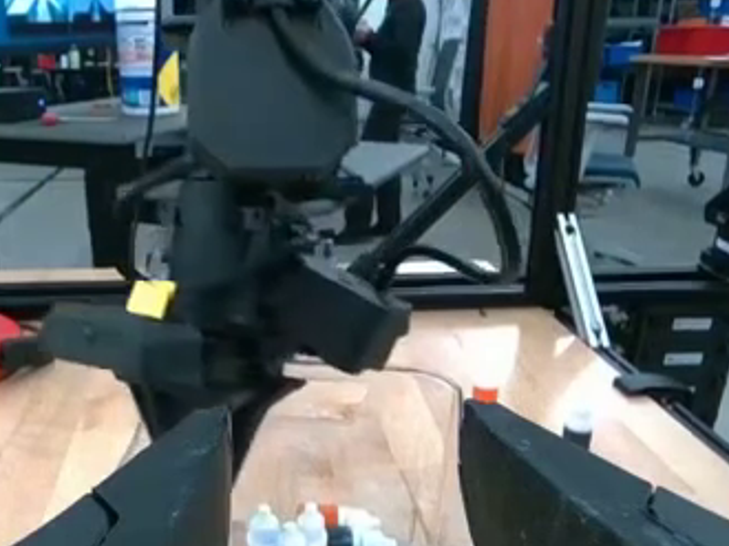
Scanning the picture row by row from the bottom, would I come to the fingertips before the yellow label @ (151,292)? Yes.
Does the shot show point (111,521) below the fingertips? Yes.
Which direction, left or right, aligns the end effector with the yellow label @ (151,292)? Left.
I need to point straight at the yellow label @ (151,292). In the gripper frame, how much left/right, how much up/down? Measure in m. Left 0.07 meters, down 0.05 meters.
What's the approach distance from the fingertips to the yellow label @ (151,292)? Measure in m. 0.21 meters.
